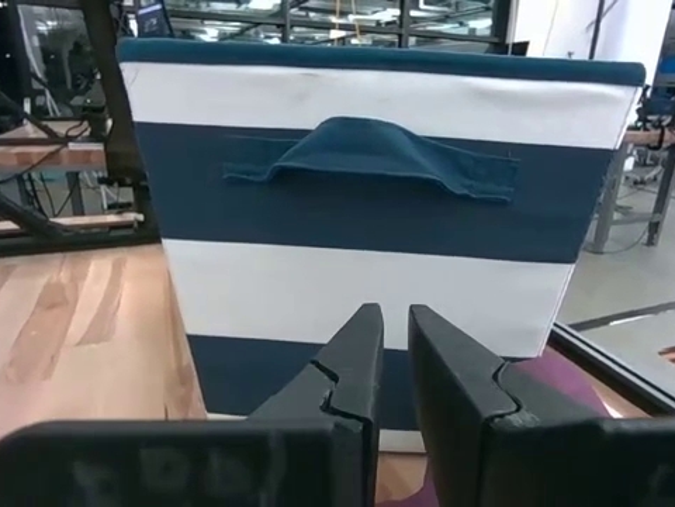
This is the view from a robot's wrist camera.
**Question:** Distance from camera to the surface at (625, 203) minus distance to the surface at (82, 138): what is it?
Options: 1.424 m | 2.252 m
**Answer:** 2.252 m

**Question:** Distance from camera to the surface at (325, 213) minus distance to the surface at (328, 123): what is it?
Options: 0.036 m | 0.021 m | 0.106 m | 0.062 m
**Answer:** 0.036 m

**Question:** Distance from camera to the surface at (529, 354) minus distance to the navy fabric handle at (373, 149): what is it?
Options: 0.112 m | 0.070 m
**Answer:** 0.070 m

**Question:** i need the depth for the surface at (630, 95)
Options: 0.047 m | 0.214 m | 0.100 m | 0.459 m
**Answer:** 0.214 m

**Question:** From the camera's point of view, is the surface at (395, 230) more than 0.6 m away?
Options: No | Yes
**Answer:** No

